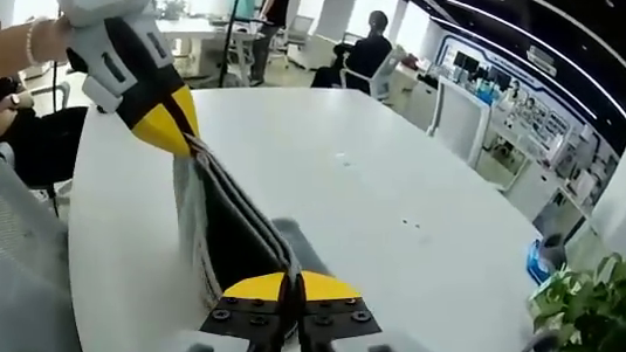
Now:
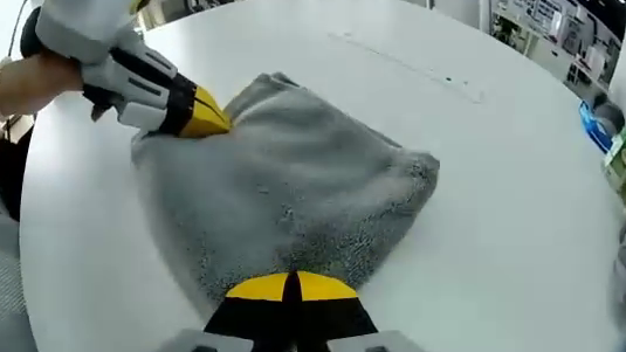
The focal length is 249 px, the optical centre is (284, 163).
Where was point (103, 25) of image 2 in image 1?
moved
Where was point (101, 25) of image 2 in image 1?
moved
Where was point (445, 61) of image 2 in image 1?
[412, 200]
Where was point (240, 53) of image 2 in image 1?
[265, 159]
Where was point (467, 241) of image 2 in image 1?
hidden
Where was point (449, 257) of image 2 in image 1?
hidden
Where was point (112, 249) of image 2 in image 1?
[164, 279]
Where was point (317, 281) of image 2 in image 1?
on the gripper
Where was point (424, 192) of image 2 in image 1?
hidden
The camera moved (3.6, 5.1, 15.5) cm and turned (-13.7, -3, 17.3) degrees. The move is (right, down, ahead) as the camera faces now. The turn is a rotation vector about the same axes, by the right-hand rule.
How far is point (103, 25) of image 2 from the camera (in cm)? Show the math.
Match in image 1: it moved, so can't triangulate
Depth ≈ 8.9 cm
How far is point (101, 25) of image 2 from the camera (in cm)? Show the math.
Match in image 1: it moved, so can't triangulate
Depth ≈ 8.8 cm
